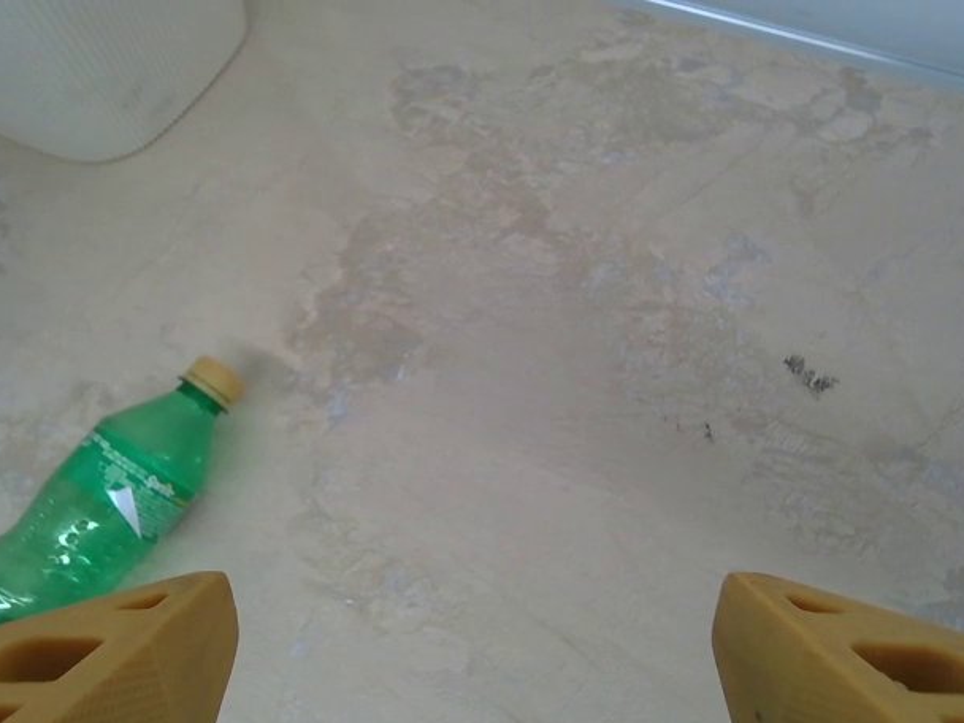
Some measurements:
Operator: How far forward must the end effector still travel before its fingertips come level with the green bottle @ x=122, y=487, in m? Answer in JSON.
Robot: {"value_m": 0.169}
Operator: Tell me whether the yellow cap @ x=208, y=373 is left or right of the end effector. Answer in JSON.
Robot: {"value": "left"}
Operator: The green bottle @ x=122, y=487 left of the gripper? Answer in JSON.
Robot: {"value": true}
Operator: What's the distance from my viewpoint to the yellow cap @ x=208, y=373, in m? Answer in JSON.
Robot: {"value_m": 0.333}
